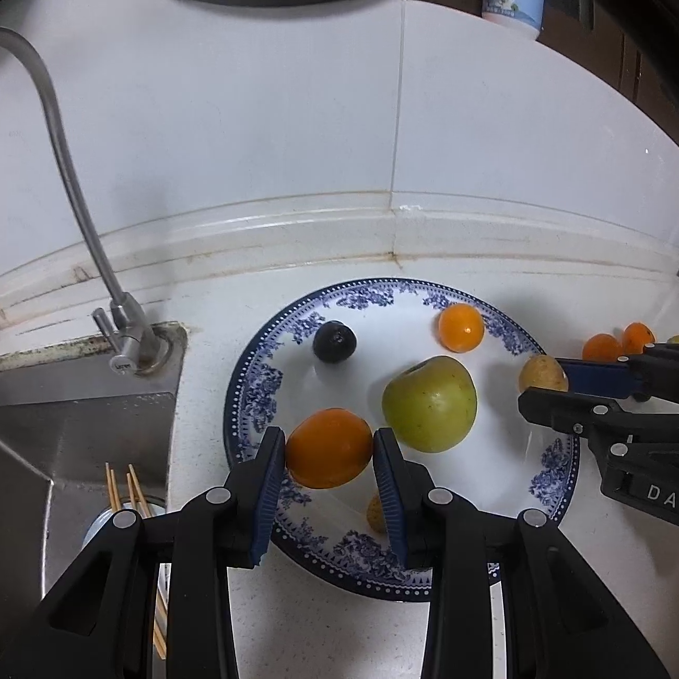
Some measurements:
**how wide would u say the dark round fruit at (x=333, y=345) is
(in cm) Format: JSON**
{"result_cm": 2.6}

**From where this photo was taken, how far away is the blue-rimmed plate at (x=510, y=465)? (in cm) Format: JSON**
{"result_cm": 15.5}

